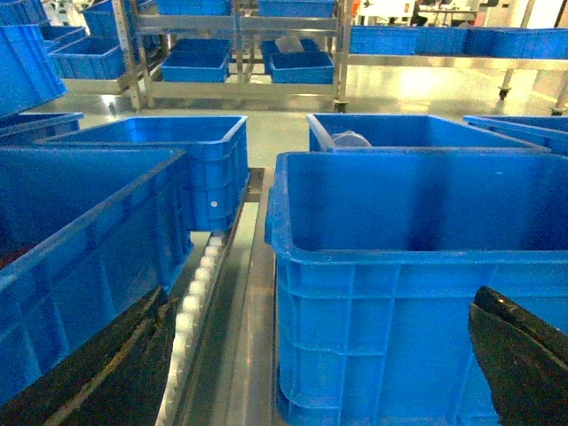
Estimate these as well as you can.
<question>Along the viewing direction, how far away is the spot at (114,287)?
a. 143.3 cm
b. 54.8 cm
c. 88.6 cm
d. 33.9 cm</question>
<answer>d.</answer>
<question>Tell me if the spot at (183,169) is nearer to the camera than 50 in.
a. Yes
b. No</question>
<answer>a.</answer>
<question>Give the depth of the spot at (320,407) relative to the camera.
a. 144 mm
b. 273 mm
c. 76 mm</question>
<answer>b.</answer>
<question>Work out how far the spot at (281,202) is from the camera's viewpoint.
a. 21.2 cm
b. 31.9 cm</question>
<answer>b.</answer>
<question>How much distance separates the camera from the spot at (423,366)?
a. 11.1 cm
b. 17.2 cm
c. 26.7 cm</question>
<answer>c.</answer>
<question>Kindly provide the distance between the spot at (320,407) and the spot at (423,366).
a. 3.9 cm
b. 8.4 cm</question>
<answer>b.</answer>
